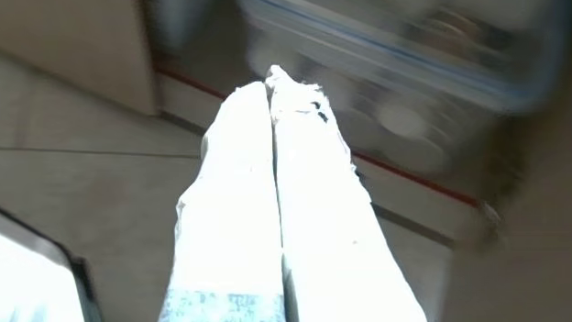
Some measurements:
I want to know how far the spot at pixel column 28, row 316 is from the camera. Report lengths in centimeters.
46.4 cm.
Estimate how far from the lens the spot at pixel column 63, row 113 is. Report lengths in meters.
0.806 m.
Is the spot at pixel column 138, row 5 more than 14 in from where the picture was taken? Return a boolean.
True
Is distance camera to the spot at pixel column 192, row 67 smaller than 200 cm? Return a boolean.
True
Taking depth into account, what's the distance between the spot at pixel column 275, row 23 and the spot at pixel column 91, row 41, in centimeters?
22.4 cm.
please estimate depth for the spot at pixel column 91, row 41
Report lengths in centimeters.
63.9 cm.
